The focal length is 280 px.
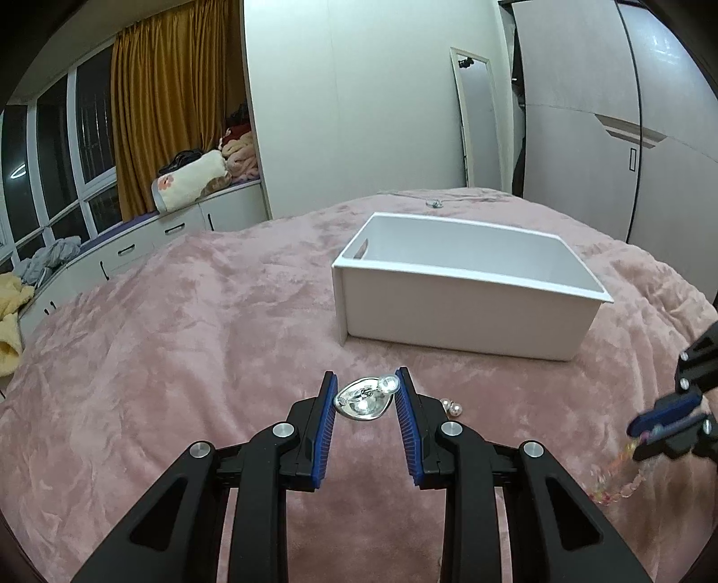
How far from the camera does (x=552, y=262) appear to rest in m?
0.338

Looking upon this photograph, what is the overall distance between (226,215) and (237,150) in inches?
15.28

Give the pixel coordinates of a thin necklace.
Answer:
(432, 202)

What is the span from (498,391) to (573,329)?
0.109m

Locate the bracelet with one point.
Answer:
[623,479]

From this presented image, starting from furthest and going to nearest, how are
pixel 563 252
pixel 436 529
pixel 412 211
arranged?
pixel 412 211 > pixel 563 252 > pixel 436 529

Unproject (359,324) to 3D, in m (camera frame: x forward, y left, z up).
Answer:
(0.303, 0.002, -0.017)

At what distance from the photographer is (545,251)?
13.28 inches

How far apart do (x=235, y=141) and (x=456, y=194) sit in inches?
50.00

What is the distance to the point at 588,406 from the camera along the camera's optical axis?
20.2 cm

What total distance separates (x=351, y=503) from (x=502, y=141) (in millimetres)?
2178

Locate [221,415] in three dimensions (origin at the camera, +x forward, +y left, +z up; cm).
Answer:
(21.3, 12.7, -9.6)

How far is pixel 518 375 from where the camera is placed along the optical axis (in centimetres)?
25.1

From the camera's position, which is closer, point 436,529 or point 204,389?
point 436,529

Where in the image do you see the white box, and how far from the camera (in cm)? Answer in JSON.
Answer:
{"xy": [452, 314], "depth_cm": 26.1}

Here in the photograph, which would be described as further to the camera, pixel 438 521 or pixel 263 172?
pixel 263 172

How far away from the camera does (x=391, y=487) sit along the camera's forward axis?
6.56 inches

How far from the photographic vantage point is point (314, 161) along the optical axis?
1.131 metres

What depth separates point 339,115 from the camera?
105.5 centimetres

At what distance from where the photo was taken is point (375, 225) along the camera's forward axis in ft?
1.272
